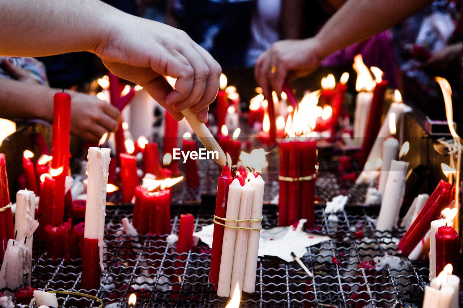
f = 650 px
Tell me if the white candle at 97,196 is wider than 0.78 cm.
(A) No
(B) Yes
(B) Yes
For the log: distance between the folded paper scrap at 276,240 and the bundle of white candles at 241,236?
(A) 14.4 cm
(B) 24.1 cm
(A) 14.4 cm
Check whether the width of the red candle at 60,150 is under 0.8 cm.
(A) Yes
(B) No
(B) No
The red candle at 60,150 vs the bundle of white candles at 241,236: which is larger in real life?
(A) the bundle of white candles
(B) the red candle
(B) the red candle
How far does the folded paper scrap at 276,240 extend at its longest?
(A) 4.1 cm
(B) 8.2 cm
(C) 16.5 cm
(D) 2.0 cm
(C) 16.5 cm
